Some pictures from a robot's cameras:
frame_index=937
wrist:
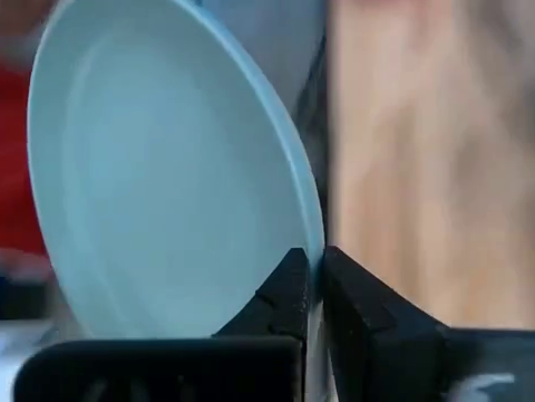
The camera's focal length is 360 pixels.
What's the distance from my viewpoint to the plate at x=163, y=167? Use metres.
0.158 metres.

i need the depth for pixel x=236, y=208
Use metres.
0.138 metres.

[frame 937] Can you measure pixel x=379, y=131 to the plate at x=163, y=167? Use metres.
0.313 metres.

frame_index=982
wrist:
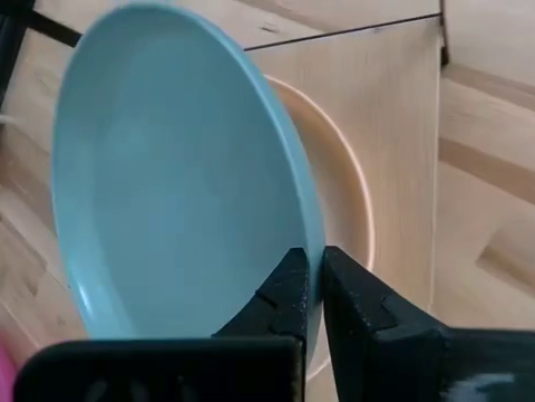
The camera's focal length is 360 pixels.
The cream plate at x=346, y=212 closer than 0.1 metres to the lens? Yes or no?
No.

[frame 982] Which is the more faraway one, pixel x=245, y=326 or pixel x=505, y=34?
Pixel x=505, y=34.

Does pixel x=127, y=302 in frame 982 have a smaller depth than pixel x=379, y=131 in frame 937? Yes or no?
Yes.

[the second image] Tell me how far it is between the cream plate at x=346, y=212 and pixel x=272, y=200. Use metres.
0.083 metres.

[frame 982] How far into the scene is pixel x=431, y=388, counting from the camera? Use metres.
0.038 metres.

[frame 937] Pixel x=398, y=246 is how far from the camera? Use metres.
0.367 metres.

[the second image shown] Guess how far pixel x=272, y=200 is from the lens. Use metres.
0.119 metres.

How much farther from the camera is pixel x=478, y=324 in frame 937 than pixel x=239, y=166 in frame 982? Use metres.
0.179 metres.

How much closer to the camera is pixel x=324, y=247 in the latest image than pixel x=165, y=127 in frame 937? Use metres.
0.050 metres.

